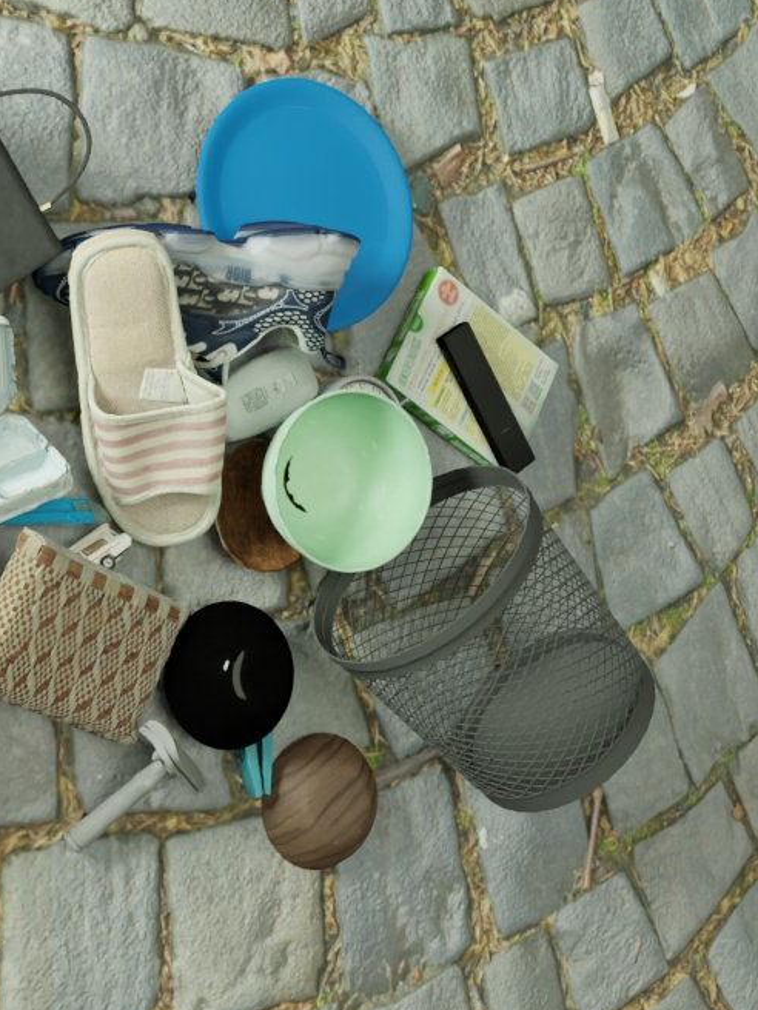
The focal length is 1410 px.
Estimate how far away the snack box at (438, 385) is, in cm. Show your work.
Opposite edges: (404, 315), (534, 427)
Physical size across the line of sight ≈ 16.2 cm
Size in the image = √((534 − 404)² + (427 − 315)²) = 172 px
Depth = focal length × physical size / size in the image = 1410 × 16.2 / 172 = 132.8 cm
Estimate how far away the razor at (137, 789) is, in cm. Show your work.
Opposite edges: (63, 840), (199, 770)
Physical size across the line of sight ≈ 12.1 cm
Size in the image = √((199 − 63)² + (840 − 770)²) = 153 px
Depth = focal length × physical size / size in the image = 1410 × 12.1 / 153 = 111.5 cm
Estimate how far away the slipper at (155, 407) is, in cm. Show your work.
Opposite edges: (135, 228), (167, 546)
Physical size across the line of sight ≈ 24.9 cm
Size in the image = √((167 − 135)² + (546 − 228)²) = 320 px
Depth = focal length × physical size / size in the image = 1410 × 24.9 / 320 = 109.7 cm
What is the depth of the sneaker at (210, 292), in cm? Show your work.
Opposite edges: (32, 282), (345, 278)
Physical size across the line of sight ≈ 25.5 cm
Size in the image = √((345 − 32)² + (282 − 278)²) = 313 px
Depth = focal length × physical size / size in the image = 1410 × 25.5 / 313 = 114.9 cm
